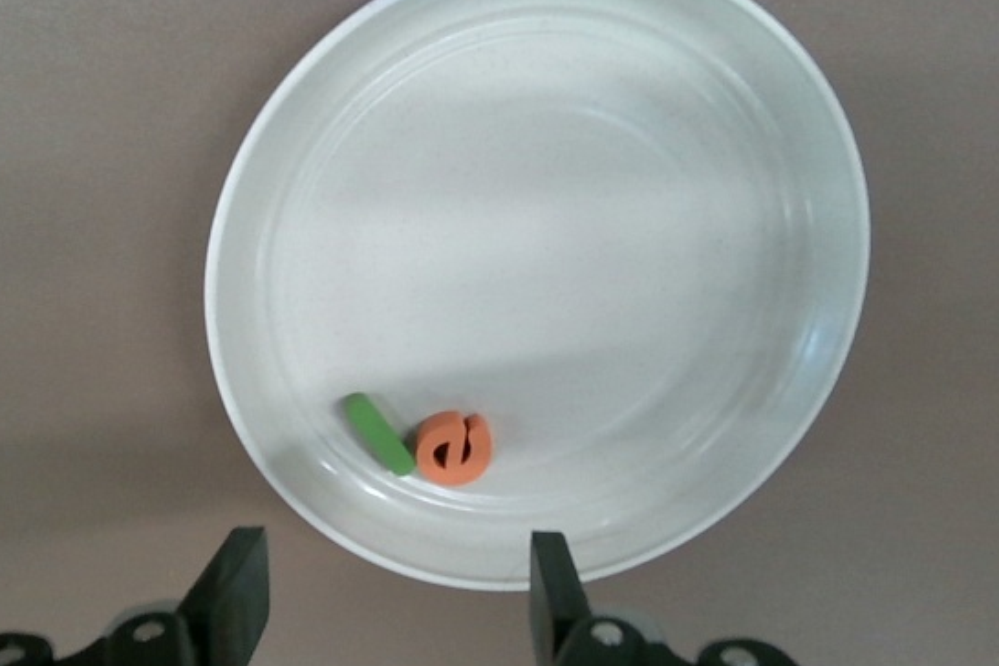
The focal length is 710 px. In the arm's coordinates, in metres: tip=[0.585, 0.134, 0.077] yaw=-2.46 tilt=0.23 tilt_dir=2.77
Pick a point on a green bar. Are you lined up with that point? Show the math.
Green bar: at (374, 429)
Where the gripper would land: (388, 426)
Offset right in the image ≈ -0.005 m
Offset up in the image ≈ -0.001 m
Image right, in the arm's axes = (cos(yaw), sin(yaw)) = (cos(-2.46), sin(-2.46)) = (-0.777, -0.630)
Image up, in the arm's axes = (-sin(yaw), cos(yaw)) = (0.630, -0.777)
Move = offset right · image right + offset up · image up = -0.005 · (-0.777, -0.630) + (-0.001) · (0.630, -0.777) = (0.003, 0.004) m
Target = tip + move = (0.585, 0.134) + (0.003, 0.004) = (0.588, 0.138) m
Length of the move = √(0.003² + 0.004²) = 0.005 m
Lined up (within 0.02 m)? 0.005 < 0.02, so yes
